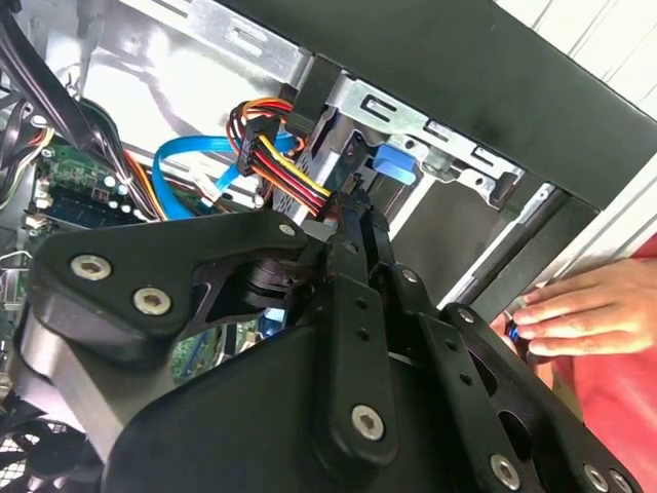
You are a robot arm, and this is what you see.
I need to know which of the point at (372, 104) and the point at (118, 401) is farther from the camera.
point at (372, 104)
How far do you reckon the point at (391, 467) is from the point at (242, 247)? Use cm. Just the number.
6
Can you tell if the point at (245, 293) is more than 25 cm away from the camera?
No.
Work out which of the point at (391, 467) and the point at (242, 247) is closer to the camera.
point at (391, 467)
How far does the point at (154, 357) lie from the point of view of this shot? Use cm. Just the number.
7
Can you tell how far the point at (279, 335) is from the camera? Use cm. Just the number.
8
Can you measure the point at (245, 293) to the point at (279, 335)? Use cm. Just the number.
3
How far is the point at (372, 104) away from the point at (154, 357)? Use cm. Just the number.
10
